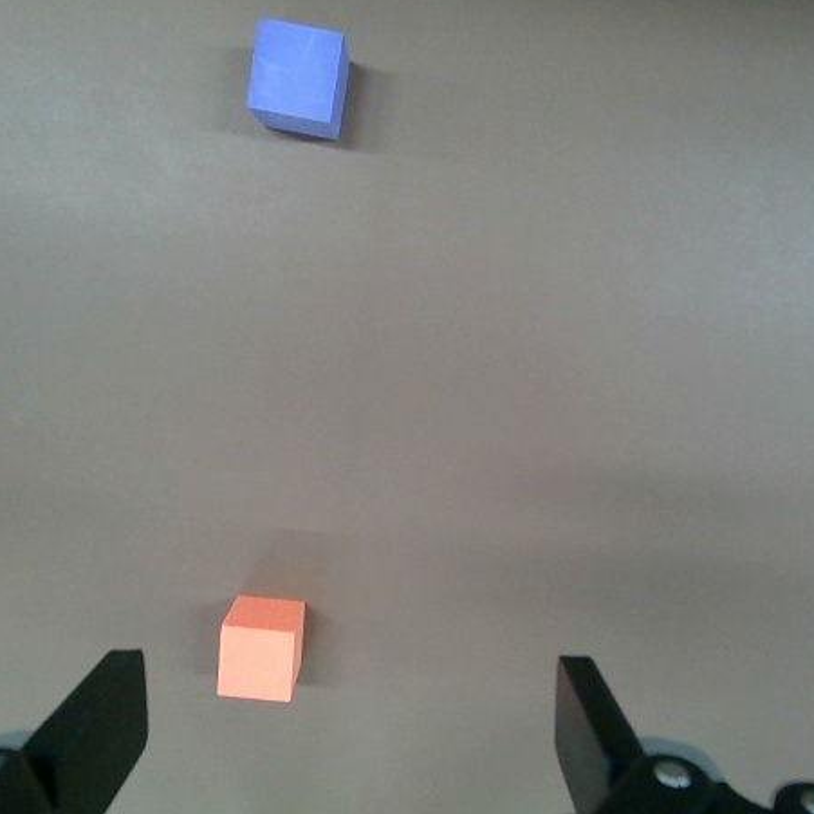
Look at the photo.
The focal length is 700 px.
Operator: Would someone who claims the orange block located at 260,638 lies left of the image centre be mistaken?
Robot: no
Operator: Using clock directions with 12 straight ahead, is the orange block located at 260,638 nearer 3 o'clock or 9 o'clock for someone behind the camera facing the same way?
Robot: 9 o'clock
